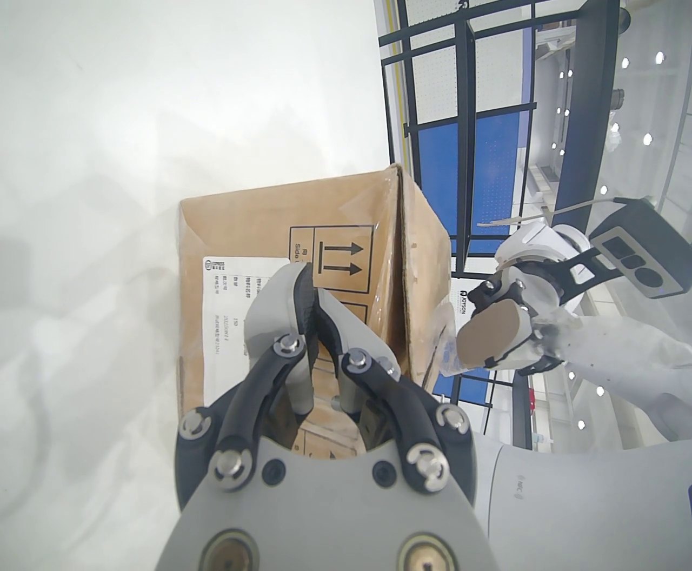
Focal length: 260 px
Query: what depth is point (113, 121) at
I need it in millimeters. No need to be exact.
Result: 147
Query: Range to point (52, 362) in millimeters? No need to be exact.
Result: 131
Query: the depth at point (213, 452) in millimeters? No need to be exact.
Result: 66
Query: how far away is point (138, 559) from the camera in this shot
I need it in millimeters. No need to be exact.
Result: 169
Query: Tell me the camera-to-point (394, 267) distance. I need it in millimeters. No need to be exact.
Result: 121
